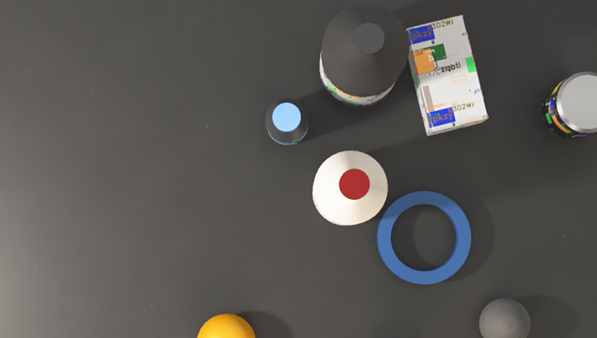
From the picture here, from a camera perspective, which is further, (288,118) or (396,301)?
(396,301)

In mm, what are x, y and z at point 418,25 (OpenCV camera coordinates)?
(132, -157, 1873)

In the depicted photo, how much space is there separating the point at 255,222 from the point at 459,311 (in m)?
0.25

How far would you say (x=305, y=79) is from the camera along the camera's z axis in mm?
1948

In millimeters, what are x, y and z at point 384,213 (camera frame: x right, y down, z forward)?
(97, 50, 1937)

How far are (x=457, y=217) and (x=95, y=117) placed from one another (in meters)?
0.43

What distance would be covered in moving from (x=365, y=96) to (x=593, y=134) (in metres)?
0.31

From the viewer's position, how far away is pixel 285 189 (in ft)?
6.38

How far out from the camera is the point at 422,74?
1870 mm

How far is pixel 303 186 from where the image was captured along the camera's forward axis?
1944 millimetres

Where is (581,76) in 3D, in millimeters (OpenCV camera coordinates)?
(303, -99, 1826)

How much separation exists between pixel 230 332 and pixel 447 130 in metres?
0.33

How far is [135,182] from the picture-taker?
1.94m

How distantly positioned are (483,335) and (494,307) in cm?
3.6

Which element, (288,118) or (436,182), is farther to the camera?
(436,182)

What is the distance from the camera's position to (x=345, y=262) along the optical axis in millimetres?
1940

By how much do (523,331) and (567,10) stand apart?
14.62 inches

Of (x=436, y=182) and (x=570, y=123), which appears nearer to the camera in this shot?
(x=570, y=123)

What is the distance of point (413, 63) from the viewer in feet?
6.21

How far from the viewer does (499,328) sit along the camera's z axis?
1.88 m

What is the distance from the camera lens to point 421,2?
1.95 meters
